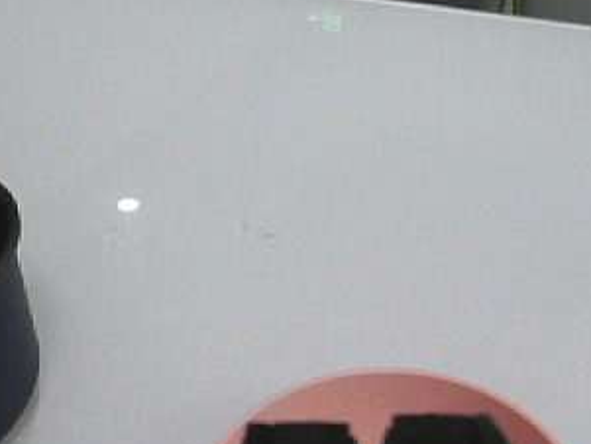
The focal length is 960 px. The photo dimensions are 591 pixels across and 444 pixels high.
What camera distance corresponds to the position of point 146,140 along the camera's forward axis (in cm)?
67.9

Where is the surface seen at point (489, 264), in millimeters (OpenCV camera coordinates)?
(109, 24, 536)

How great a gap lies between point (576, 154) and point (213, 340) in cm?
29.2

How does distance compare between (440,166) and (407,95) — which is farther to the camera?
(407,95)

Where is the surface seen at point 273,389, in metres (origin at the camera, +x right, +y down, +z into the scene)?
(-0.010, 0.080, 0.458)

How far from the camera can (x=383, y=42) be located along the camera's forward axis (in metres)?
0.81

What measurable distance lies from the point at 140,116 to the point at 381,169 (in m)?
0.19

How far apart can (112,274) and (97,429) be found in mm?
120

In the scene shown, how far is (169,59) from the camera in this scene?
0.80m

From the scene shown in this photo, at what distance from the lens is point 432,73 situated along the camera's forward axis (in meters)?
0.76

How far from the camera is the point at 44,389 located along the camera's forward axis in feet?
1.52

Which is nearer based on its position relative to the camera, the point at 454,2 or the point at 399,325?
the point at 399,325

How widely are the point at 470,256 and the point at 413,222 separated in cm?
4.7

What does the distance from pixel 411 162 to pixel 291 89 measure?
14.6 centimetres

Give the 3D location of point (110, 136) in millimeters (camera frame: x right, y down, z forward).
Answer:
(-129, -60, 687)

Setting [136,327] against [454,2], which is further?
[454,2]

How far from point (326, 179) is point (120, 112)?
0.599 feet

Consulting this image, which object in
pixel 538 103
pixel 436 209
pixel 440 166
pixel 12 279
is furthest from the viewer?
pixel 538 103

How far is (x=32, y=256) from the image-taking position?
56.1cm

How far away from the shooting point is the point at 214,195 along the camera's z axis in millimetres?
613

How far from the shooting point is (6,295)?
1.362 ft

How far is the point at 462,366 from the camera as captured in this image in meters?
0.47

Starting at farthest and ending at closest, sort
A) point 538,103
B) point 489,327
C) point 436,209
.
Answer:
point 538,103, point 436,209, point 489,327
